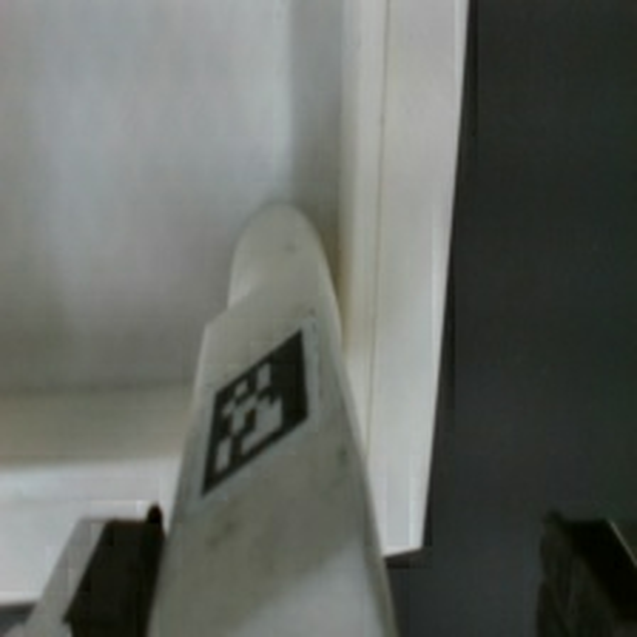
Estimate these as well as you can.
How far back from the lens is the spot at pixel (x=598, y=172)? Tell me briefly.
About 16.0cm from the camera.
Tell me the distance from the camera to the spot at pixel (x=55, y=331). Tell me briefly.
I'd estimate 14.2cm.
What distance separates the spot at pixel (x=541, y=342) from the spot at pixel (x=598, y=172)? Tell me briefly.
Estimated: 3.9cm.
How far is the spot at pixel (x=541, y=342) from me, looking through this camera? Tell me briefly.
Close to 17.2cm.
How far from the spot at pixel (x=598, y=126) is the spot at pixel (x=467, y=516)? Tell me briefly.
They're about 9.5cm apart.
